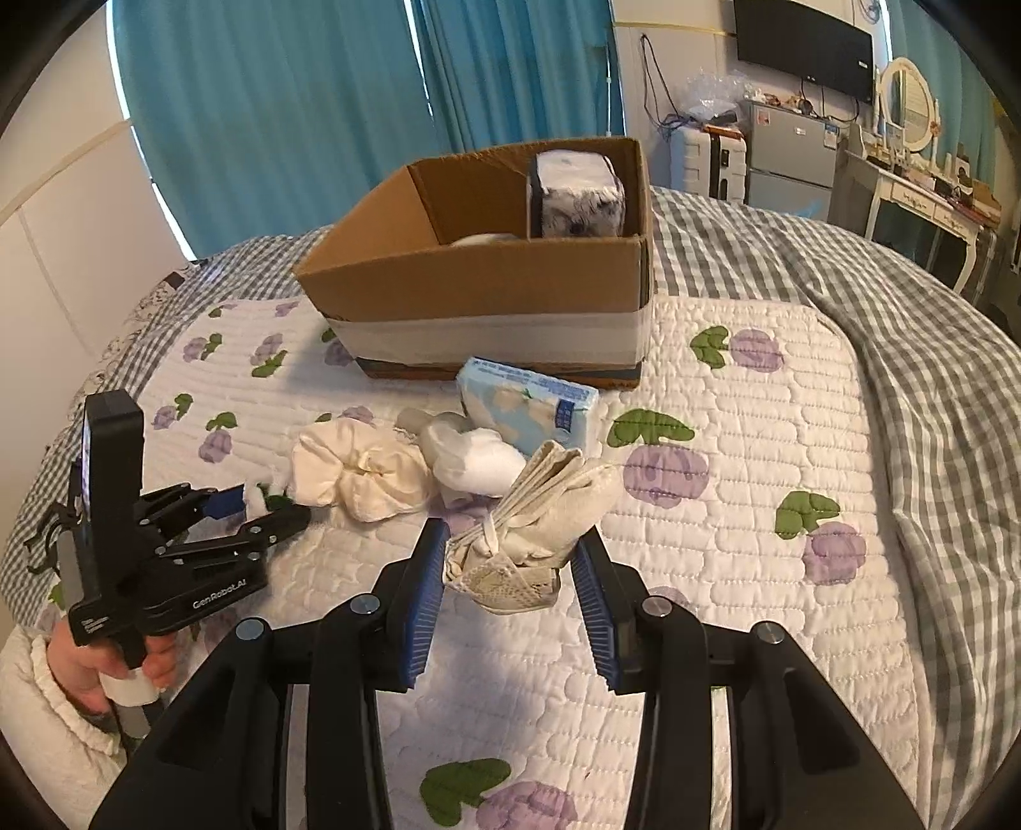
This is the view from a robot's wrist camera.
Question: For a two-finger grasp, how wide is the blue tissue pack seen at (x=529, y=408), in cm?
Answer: It measures about 4.1 centimetres.

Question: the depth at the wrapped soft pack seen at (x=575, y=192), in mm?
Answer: Looks like 171 millimetres.

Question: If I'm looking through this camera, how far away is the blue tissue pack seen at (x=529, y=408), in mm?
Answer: Roughly 191 millimetres from the viewpoint.

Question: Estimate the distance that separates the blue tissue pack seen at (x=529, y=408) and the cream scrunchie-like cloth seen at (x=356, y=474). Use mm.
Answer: Roughly 109 millimetres in a straight line.

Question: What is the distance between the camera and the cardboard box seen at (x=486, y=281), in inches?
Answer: It's 7.6 inches away.

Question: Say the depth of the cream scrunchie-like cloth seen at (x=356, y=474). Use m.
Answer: It's 0.217 metres away.

